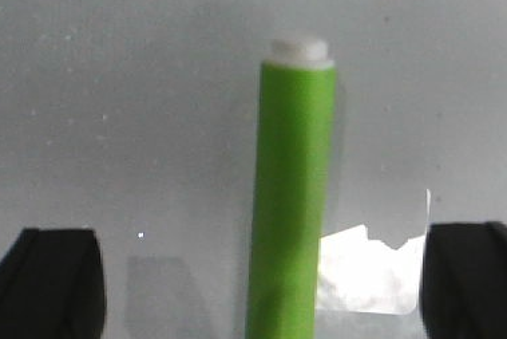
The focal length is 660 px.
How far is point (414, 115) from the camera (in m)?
0.153
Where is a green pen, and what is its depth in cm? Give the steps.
Pixel: (298, 73)
Opposite edges: (252, 234), (319, 238)
Span in pixels = √((319 - 252)² + (238 - 234)²) = 67 px
Real span ≈ 1.5 cm
Depth = focal length × real span / span in pixels = 660 × 1.5 / 67 = 14.8 cm
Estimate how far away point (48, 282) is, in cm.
9.3
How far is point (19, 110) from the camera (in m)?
0.151
